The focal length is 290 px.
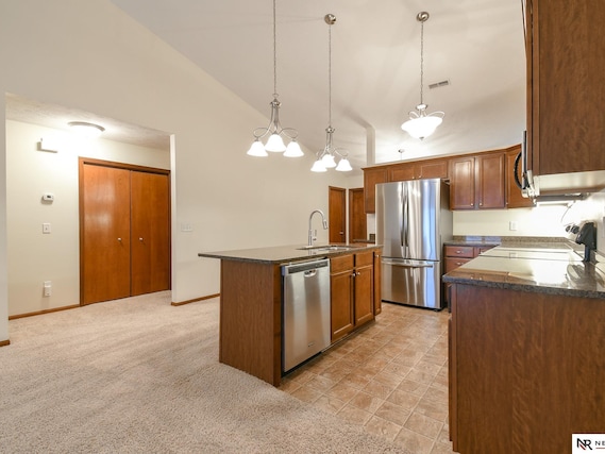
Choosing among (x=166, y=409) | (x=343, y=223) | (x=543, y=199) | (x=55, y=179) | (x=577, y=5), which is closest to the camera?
(x=577, y=5)

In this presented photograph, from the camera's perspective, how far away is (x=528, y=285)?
1149 millimetres

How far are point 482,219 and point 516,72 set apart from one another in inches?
76.0

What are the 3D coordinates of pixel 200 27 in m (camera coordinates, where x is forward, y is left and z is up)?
(3.57, 1.25, 2.46)

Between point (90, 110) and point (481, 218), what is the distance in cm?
525

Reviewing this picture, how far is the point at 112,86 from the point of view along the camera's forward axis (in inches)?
136

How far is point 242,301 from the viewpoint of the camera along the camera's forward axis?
2.21 metres

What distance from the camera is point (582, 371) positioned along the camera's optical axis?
1.08m

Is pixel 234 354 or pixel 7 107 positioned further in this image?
pixel 7 107

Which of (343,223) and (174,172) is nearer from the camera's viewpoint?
(174,172)

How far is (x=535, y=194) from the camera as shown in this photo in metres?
1.91

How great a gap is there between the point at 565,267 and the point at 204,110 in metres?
4.53

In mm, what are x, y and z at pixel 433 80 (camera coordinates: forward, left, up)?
(3609, -1662, 1860)

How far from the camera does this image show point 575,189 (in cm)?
173

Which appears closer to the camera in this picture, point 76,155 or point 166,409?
point 166,409

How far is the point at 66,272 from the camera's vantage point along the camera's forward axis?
12.9ft

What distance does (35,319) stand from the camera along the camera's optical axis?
3.53 meters

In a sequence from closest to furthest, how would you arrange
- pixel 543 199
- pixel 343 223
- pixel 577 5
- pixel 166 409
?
pixel 577 5 < pixel 166 409 < pixel 543 199 < pixel 343 223

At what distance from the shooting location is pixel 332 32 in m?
3.24

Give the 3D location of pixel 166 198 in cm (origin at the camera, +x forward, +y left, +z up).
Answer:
(504, 235, 50)

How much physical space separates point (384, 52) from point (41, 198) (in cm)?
458

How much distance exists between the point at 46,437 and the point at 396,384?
208 centimetres

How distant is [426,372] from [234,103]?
15.1 feet
